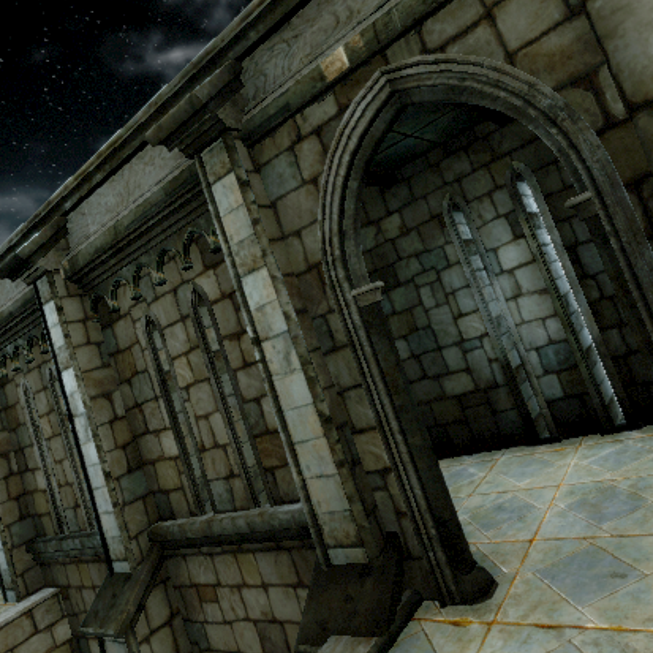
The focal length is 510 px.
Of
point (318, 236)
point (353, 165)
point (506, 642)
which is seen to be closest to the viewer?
point (506, 642)

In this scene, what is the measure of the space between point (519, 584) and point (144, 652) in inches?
183

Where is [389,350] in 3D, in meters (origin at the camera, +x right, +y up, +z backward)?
(0.53, -0.17, -4.16)

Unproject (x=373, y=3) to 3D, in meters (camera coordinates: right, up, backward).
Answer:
(0.38, 2.56, -3.71)

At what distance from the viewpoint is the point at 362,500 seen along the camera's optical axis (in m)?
4.34

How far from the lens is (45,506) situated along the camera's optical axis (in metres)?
8.92

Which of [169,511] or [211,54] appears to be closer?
[211,54]

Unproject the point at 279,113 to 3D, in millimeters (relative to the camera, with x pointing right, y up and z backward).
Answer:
(-405, 1851, -4208)

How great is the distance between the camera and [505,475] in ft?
20.4

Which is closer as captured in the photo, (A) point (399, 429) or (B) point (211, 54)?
(A) point (399, 429)

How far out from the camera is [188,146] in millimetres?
4659

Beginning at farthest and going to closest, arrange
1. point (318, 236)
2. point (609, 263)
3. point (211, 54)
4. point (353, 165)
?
point (211, 54), point (318, 236), point (353, 165), point (609, 263)

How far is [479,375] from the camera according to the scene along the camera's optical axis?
7.13 meters

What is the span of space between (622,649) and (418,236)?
531cm

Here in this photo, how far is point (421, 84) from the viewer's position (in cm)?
342

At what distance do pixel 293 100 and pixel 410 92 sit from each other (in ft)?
3.44

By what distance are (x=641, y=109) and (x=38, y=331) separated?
8305mm

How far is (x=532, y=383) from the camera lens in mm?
6687

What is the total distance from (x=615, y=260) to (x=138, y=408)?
19.2ft

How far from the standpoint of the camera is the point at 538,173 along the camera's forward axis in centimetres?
609

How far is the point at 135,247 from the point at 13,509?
18.9 feet

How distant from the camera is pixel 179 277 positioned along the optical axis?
5.89 metres

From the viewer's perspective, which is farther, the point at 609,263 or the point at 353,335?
the point at 353,335
